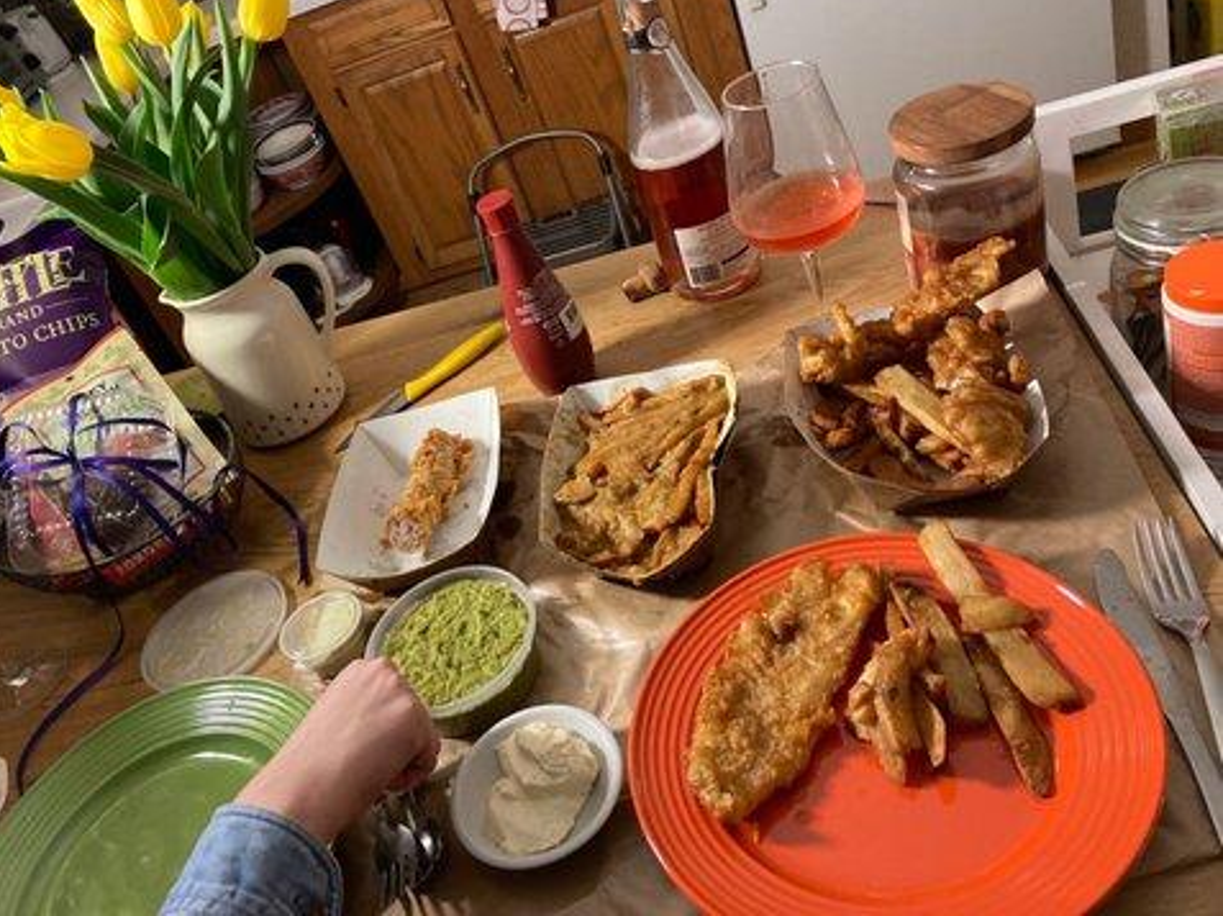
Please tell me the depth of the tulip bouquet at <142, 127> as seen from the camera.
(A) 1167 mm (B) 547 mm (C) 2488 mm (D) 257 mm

(A)

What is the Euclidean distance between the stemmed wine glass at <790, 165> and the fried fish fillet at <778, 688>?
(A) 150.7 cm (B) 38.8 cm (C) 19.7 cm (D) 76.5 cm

(B)

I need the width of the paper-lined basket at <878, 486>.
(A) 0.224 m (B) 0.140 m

(B)

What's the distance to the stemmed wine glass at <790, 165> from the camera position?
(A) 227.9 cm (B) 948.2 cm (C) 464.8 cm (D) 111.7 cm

(D)

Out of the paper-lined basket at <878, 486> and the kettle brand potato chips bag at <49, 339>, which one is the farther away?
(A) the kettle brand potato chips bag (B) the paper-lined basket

(A)

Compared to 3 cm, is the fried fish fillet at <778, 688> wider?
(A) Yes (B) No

(A)

